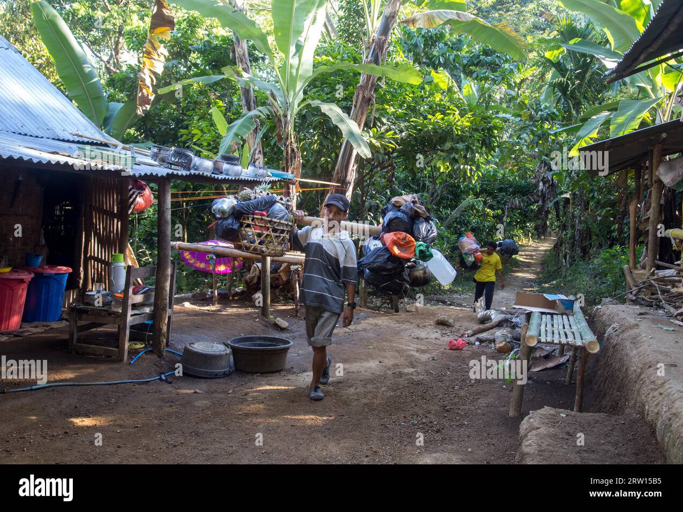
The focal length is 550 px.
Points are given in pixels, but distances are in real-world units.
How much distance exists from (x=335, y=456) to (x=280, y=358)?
2.47 m

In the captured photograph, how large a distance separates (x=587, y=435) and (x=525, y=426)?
433 mm

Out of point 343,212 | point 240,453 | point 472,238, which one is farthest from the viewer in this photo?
point 472,238

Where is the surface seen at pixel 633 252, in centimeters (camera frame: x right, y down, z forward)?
(450, -5, 841)

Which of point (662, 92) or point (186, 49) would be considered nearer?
point (662, 92)

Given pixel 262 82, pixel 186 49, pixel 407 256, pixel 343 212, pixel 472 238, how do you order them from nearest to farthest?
pixel 343 212, pixel 407 256, pixel 262 82, pixel 472 238, pixel 186 49

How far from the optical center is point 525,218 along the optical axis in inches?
792

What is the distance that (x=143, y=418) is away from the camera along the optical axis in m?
4.81

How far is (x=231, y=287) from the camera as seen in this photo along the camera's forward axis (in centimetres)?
1103

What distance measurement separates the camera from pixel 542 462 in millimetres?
3398

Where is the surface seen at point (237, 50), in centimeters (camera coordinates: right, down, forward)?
(-199, -394, 1042)

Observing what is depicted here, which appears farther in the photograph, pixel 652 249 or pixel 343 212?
pixel 652 249

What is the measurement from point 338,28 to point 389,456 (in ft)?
46.6

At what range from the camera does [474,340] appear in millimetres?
8599

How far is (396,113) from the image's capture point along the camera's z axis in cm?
1182

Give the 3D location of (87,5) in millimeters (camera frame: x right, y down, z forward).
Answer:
(-8656, -8538, 18526)

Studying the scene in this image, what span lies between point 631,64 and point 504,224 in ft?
48.4

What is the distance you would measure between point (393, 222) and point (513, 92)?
1017cm

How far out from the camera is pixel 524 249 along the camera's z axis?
80.9 feet

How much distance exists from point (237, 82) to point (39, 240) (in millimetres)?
3992

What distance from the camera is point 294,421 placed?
488 centimetres

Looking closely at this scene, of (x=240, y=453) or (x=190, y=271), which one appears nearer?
(x=240, y=453)

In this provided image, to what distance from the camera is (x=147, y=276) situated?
6.28 m
